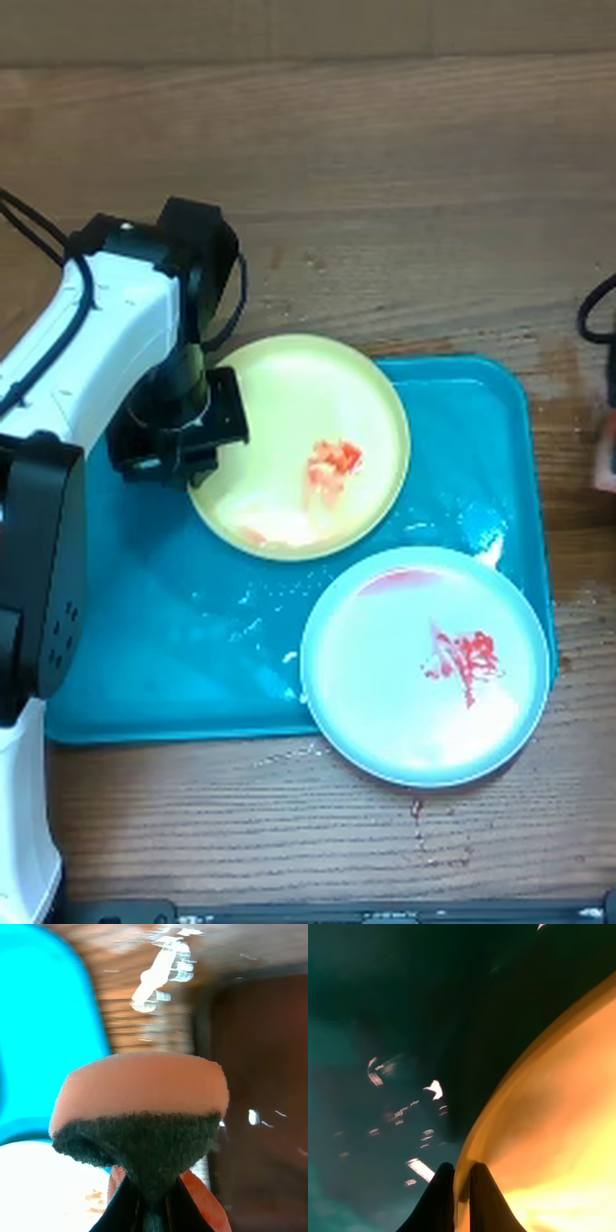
Q: distance the spot at (x=464, y=975) and the spot at (x=324, y=1085)
I need it in centimetres. Round it. Format: JSON
A: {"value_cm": 6}
Q: which one closer to camera, the spot at (x=324, y=1085) or the spot at (x=464, y=975)? Format: JSON
A: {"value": "spot at (x=464, y=975)"}
Q: How far into the scene is the spot at (x=529, y=1185), counting from the camera? I need it in centimetres. Round it. Format: JSON
A: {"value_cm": 11}
Q: What is the depth value of the spot at (x=387, y=943)? I need it in centimetres. Round it. Format: JSON
A: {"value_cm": 7}
Q: What is the distance between the camera and the spot at (x=546, y=983)? I need it in centimetres. Round it. Format: JSON
A: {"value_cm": 7}
